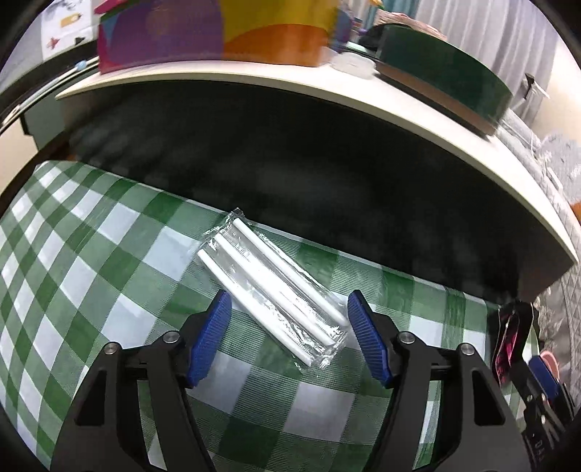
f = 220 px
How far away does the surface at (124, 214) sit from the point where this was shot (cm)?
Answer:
14.2 centimeters
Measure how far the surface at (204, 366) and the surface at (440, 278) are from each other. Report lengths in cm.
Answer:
16.5 centimeters
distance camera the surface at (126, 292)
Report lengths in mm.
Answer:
110 millimeters
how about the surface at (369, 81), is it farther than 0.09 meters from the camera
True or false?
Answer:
true
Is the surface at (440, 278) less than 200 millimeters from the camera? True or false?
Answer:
true
